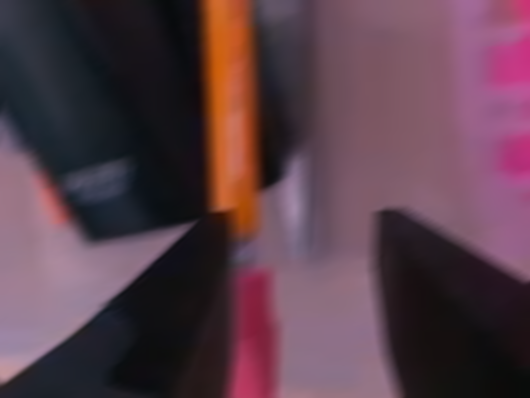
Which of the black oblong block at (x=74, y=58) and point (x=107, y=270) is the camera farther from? Point (x=107, y=270) is more distant.
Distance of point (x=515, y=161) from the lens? It's 135 mm away.
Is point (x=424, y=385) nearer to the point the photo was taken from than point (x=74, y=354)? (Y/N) N
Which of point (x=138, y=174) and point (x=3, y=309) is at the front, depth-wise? Point (x=138, y=174) is closest.
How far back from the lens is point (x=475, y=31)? About 130 mm from the camera.
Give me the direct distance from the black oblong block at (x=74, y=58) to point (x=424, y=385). Estimated: 78 mm.
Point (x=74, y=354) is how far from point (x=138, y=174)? About 70 mm.
